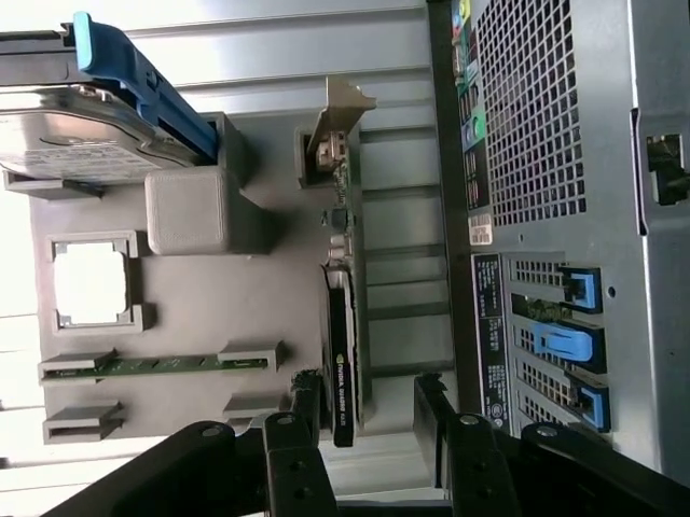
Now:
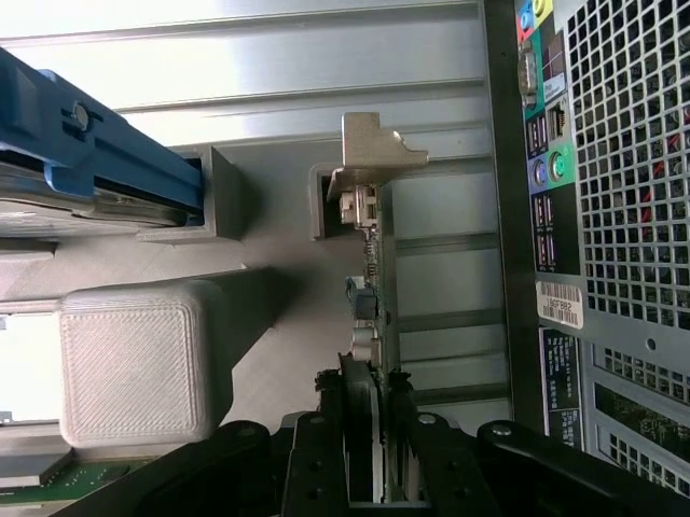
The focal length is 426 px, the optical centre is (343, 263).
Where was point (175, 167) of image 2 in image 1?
[201, 123]
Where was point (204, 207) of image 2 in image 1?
[218, 157]
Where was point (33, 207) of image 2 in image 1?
[121, 134]
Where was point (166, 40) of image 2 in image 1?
[186, 36]
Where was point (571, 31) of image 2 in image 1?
[479, 29]
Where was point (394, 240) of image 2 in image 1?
[360, 189]
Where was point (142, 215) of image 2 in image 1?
[177, 156]
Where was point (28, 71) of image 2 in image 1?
[135, 50]
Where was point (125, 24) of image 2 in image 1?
[155, 24]
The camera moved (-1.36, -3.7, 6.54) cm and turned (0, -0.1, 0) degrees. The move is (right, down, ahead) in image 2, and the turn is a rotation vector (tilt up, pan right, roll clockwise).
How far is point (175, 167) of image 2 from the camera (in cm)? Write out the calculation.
Same point in image 1: (201, 123)
Lens distortion: small
Corrected for the turn = (201, 123) rotated by (0, 0.1, 0) degrees = (202, 123)
Shift in y = 123 - 167 = -44 px
Pixels from centre = 123 - 263 = -140 px
Depth = (focal length * move down - pixels from centre * move ahead) / shift = (426 * (-3.7) - (-140) * 6.54) / (-44) = (-1576.2 - (-915.6)) / (-44) = -660.6 / (-44) = 15.0 cm
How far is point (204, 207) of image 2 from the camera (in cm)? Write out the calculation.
Same point in image 1: (218, 157)
Lens distortion: small
Corrected for the turn = (218, 157) rotated by (0, 0.1, 0) degrees = (219, 157)
Shift in y = 157 - 207 = -50 px
Pixels from centre = 157 - 263 = -106 px
Depth = (focal length * move down - pixels from centre * move ahead) / shift = (426 * (-3.7) - (-106) * 6.54) / (-50) = (-1576.2 - (-693.24)) / (-50) = -882.96 / (-50) = 17.7 cm
